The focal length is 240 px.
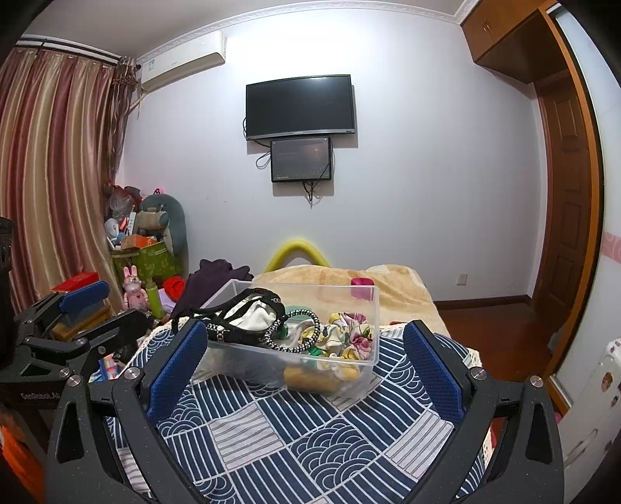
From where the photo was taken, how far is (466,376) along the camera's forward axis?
0.065 meters

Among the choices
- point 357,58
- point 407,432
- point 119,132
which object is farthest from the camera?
point 119,132

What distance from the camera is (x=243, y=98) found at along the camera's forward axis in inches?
55.73

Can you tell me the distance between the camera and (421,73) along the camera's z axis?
1.176 m

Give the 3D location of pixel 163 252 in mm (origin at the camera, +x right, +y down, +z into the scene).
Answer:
(-1031, -38, 1565)

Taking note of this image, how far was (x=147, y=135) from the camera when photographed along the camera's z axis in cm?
157.4

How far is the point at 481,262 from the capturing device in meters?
1.502

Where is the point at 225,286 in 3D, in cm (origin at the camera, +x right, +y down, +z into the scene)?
(-13.5, 5.0, 40.1)

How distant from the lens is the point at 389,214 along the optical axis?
1.524m

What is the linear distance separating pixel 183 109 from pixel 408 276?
1956mm

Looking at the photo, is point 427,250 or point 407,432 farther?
point 427,250

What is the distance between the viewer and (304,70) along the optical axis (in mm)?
1303

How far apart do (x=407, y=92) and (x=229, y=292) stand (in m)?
1.686

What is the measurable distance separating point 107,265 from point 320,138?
1762 millimetres

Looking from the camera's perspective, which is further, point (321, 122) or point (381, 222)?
point (381, 222)

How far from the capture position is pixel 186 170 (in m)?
1.626

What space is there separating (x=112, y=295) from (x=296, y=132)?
5.900 ft

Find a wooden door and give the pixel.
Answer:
(563, 202)
